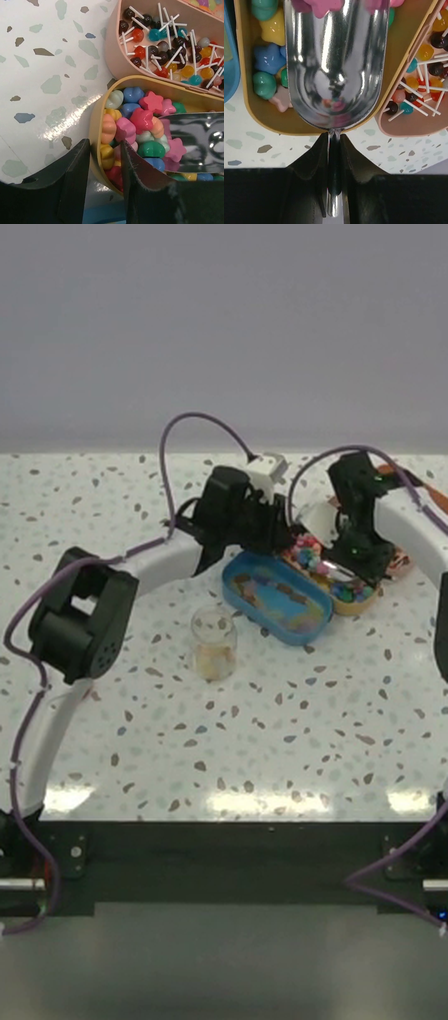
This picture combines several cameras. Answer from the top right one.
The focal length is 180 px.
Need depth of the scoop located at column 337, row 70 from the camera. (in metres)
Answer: 0.119 metres
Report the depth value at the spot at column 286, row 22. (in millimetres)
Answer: 107 millimetres
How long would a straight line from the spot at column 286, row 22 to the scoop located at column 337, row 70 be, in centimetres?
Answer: 4.1 centimetres
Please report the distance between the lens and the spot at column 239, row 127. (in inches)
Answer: 7.5 inches
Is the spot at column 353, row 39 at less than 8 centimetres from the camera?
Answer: no
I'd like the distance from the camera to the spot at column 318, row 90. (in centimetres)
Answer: 12.2 centimetres
